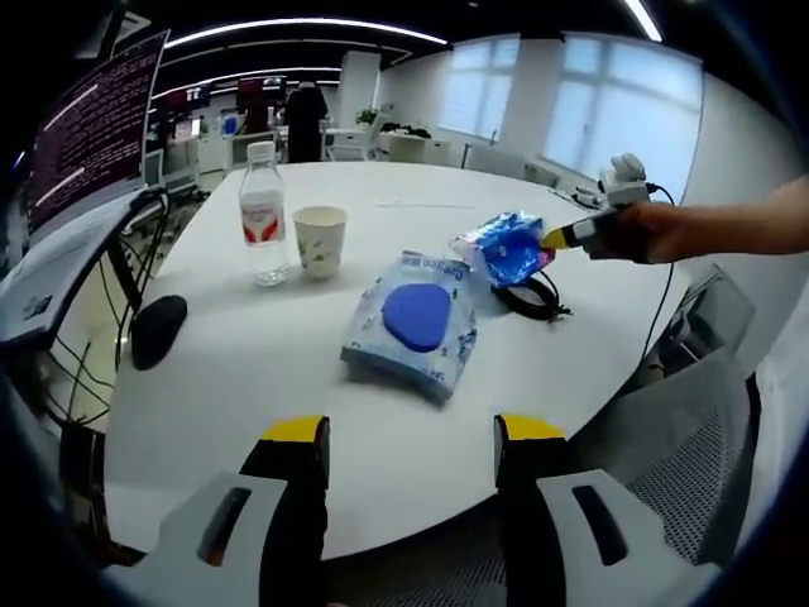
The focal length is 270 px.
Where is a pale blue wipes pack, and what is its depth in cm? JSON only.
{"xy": [413, 331], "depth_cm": 26.6}
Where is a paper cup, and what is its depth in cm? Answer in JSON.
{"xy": [319, 224], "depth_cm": 30.6}
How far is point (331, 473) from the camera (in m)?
0.156
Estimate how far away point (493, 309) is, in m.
0.340
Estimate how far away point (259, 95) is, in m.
2.003
